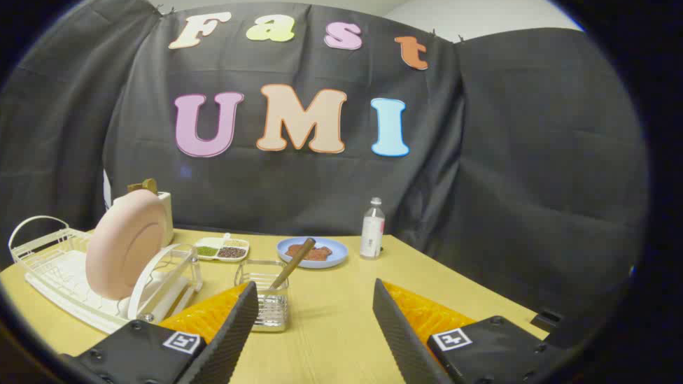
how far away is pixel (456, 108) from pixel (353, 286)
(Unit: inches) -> My estimate is 44.2 inches.
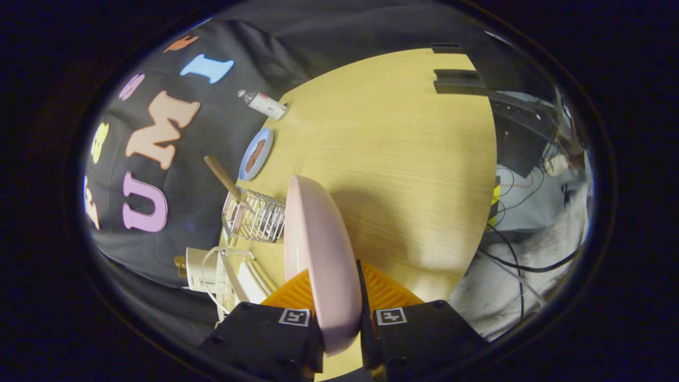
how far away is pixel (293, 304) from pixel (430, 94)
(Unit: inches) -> My estimate is 11.1 inches.
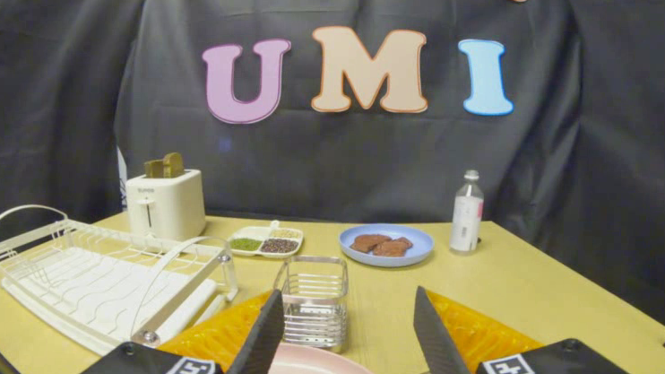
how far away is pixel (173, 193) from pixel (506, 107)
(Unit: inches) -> My estimate is 38.9 inches.
